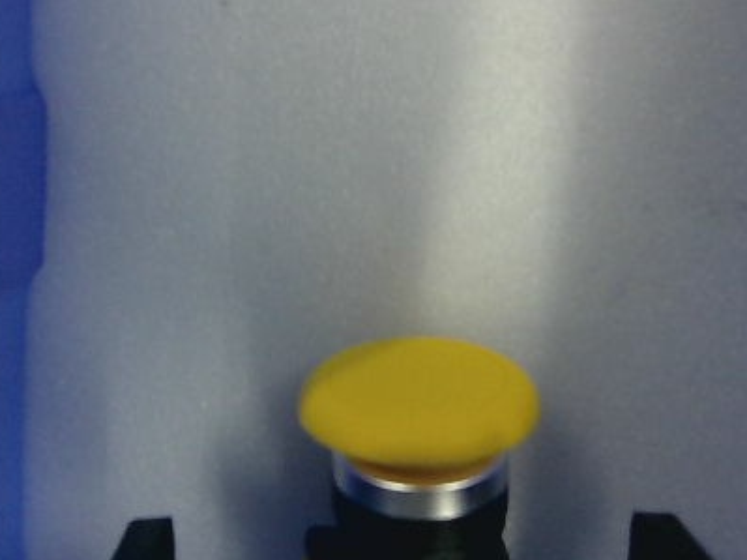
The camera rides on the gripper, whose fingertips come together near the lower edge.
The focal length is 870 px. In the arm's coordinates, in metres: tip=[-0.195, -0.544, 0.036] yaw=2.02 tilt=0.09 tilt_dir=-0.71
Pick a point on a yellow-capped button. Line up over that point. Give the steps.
Yellow-capped button: at (416, 407)
Spot straight below the gripper: (399, 547)
Offset right in the picture ≈ 0.003 m
Offset up in the picture ≈ 0.032 m
Picture right, in the arm's axes = (cos(yaw), sin(yaw)) = (cos(2.02), sin(2.02)) = (-0.434, 0.901)
Picture up, in the arm's axes = (-sin(yaw), cos(yaw)) = (-0.901, -0.434)
Move = offset right × picture right + offset up × picture up = 0.003 × (-0.434, 0.901) + 0.032 × (-0.901, -0.434) = (-0.030, -0.011) m
New position = tip + move = (-0.195, -0.544) + (-0.030, -0.011) = (-0.225, -0.555) m
Length of the move = √((-0.030)² + (-0.011)²) = 0.032 m
Lined up to begin with (within 0.02 m)? 0.032 ≥ 0.02, so no
